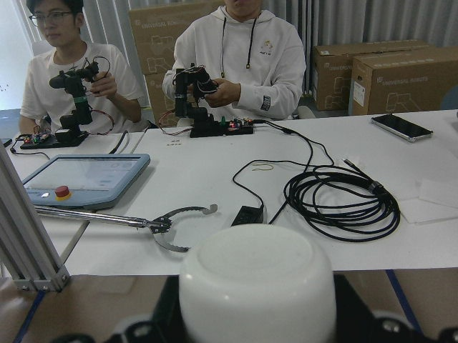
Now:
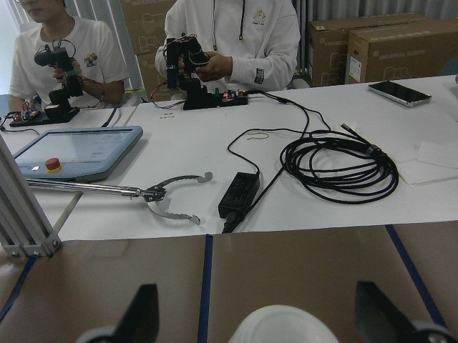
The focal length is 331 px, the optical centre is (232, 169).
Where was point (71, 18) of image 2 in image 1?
[84, 43]
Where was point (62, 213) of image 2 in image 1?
[69, 242]
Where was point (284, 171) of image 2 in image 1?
[287, 205]
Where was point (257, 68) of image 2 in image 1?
[264, 96]
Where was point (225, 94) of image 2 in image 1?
[231, 123]
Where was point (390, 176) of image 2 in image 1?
[392, 214]
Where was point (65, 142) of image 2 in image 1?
[74, 168]
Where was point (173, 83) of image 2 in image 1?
[181, 112]
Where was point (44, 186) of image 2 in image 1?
[53, 214]
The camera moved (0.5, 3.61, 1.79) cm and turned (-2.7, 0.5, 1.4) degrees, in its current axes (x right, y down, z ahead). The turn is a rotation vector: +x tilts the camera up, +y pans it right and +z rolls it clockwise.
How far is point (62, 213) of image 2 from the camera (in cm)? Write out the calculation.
Match in image 1: (69, 242)
Lens distortion: small
Without the rotation = (69, 242) rotated by (2.7, -0.5, -1.4) degrees = (69, 230)
Shift in y = 230 - 213 = 17 px
Pixels from centre = 230 - 169 = 61 px
Depth = (focal length × move down - pixels from centre × move ahead) / shift = (331 × 3.61 - 61 × 1.79) / 17 = (1194.91 - 109.19) / 17 = 1085.72 / 17 = 63.9 cm
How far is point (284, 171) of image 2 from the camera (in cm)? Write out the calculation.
Match in image 1: (287, 205)
Lens distortion: small
Without the rotation = (287, 205) rotated by (2.7, -0.5, -1.4) degrees = (284, 188)
Shift in y = 188 - 171 = 17 px
Pixels from centre = 188 - 169 = 19 px
Depth = (focal length × move down - pixels from centre × move ahead) / shift = (331 × 3.61 - 19 × 1.79) / 17 = (1194.91 - 34.01) / 17 = 1160.9 / 17 = 68.3 cm
